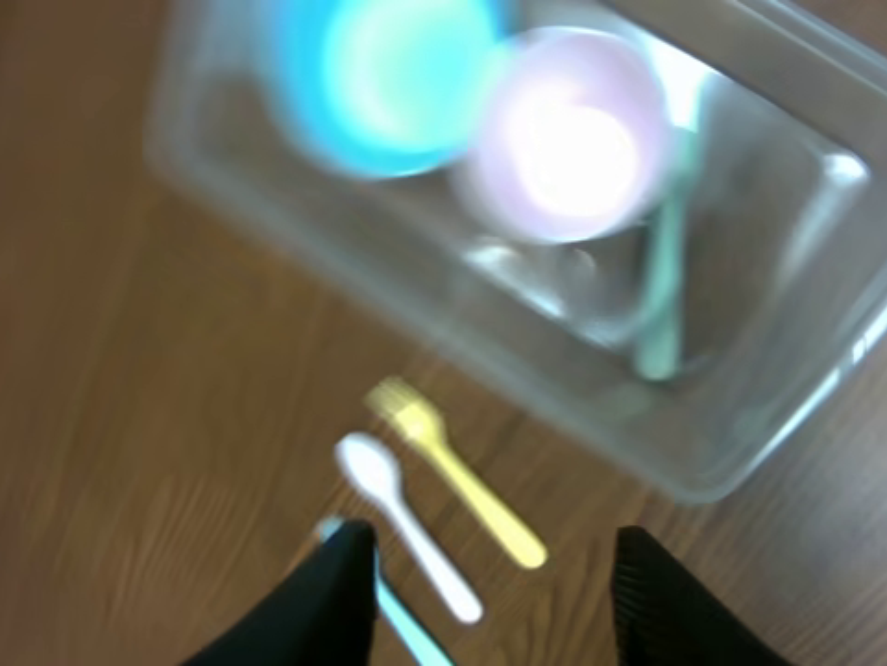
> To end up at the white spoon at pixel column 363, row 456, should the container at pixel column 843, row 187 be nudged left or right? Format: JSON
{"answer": "left"}
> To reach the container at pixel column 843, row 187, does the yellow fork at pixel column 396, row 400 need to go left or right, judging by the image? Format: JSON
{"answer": "right"}
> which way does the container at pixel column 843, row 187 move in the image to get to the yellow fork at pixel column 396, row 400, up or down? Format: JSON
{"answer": "down"}
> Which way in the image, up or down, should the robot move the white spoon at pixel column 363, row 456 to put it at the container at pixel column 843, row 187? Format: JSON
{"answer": "up"}
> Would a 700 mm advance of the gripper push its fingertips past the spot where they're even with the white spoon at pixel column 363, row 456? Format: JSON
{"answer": true}
